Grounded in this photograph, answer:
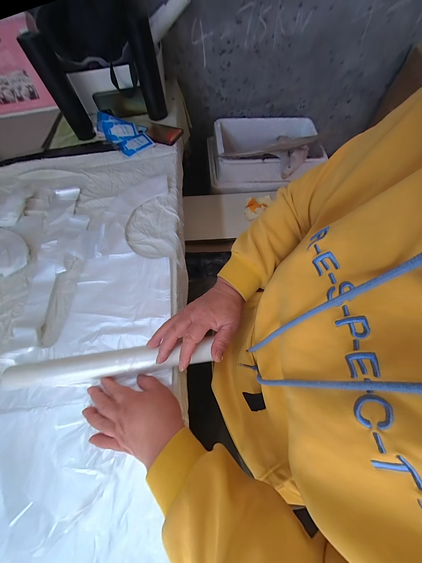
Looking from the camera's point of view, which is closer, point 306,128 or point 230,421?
point 230,421

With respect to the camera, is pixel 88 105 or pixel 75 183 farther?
pixel 88 105

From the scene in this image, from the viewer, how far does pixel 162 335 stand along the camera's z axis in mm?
334

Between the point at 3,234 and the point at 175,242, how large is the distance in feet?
1.390

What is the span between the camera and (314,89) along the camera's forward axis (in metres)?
0.818

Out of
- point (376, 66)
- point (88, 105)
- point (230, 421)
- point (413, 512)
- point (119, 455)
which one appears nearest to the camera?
point (413, 512)

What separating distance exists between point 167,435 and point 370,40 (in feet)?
4.191

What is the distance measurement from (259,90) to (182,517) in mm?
1154

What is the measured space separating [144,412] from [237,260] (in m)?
0.264

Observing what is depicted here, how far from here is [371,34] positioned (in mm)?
708

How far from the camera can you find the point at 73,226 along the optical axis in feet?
1.628

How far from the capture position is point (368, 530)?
14.1 cm

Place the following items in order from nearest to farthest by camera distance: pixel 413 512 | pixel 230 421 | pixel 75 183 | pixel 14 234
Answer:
pixel 413 512, pixel 230 421, pixel 14 234, pixel 75 183

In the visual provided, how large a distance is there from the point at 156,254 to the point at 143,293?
0.309ft

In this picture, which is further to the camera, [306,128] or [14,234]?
[306,128]

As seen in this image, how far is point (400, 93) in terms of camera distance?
0.772 meters

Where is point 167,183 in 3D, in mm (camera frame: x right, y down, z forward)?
(-111, -249, 533)

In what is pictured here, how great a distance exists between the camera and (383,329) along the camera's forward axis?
15.8 cm

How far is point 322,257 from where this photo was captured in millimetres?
198

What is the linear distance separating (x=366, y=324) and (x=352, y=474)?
0.110m

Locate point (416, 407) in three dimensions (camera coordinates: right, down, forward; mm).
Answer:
(125, 76, 127)

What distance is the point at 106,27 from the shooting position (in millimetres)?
532

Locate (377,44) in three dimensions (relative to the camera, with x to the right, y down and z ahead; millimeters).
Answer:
(565, -801, 709)
